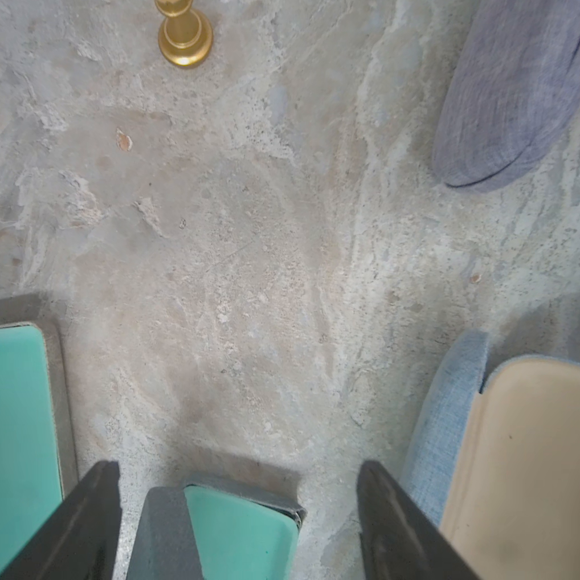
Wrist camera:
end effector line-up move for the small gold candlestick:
Left by 29 millimetres / up by 93 millimetres
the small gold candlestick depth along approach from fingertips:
159 millimetres
